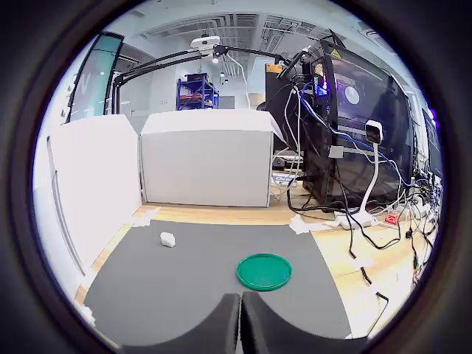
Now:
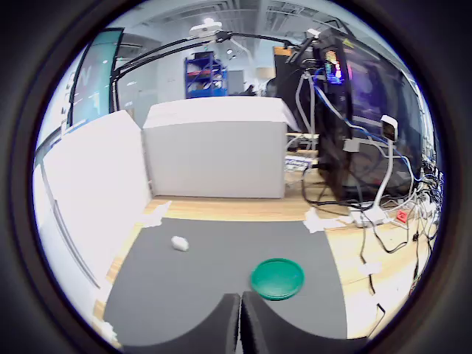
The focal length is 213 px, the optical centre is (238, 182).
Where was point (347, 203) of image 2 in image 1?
[333, 208]
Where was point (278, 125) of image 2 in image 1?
[266, 134]
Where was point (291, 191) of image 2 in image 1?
[276, 201]
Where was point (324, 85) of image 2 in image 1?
[312, 99]
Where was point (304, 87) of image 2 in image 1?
[292, 101]
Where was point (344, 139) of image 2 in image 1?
[329, 147]
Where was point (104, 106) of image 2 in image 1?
hidden
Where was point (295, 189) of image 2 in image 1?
[280, 200]
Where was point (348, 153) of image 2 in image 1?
[333, 159]
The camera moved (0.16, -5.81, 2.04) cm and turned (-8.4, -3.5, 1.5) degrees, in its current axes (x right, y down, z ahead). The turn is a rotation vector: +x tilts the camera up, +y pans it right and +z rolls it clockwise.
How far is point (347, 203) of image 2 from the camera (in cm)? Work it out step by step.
In image 1: (333, 208)
Lens distortion: too large to triangulate
Estimated depth ≈ 44.8 cm
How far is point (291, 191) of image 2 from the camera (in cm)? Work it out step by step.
In image 1: (276, 201)
Lens distortion: small
With the camera's turn undone = (276, 201) rotated by (8.4, 3.5, -1.5) degrees = (290, 169)
Parallax in y = 169 − 191 = -22 px
Pixels from centre = 169 − 182 = -13 px
Depth = (focal length × move down − pixels from centre × move ahead) / parallax = (213 × (-5.81) − (-13) × 2.04) / (-22) = (-1237.53 − (-26.52)) / (-22) = -1211.01 / (-22) = 55.0 cm
